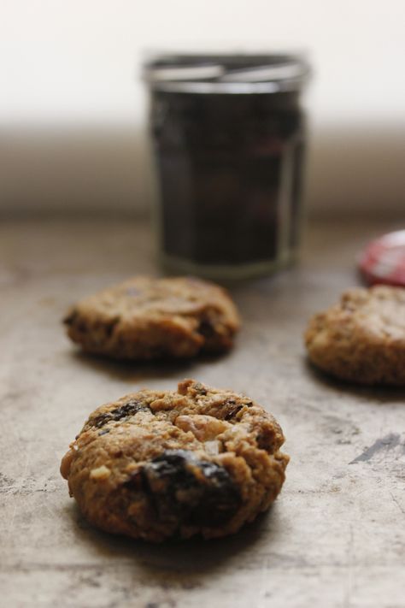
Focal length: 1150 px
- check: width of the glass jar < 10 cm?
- Yes.
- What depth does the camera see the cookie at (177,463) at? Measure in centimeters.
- Roughly 34 cm from the viewpoint.
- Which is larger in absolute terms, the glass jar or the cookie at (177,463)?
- The glass jar is bigger in reality.
